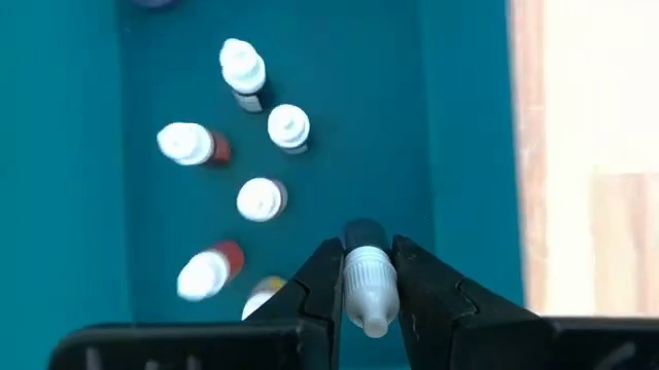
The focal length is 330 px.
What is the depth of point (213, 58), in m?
0.18
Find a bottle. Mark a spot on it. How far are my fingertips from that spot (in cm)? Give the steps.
Where the fingertips would meet: at (363, 246), depth ≈ 11.0 cm
Bottle: at (289, 127), depth ≈ 14.0 cm
Ahead = object depth − fingertip depth = 14.0 − 11.0 = 3.0 cm
Right of the fingertips ≈ -2.8 cm
Down from the fingertips ≈ -4.4 cm
Distance = √(ahead² + right² + down²) = √(3.0² + (-2.8)² + (-4.4)²) = 6.0 cm
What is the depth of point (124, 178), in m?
0.18
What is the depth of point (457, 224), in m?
0.17
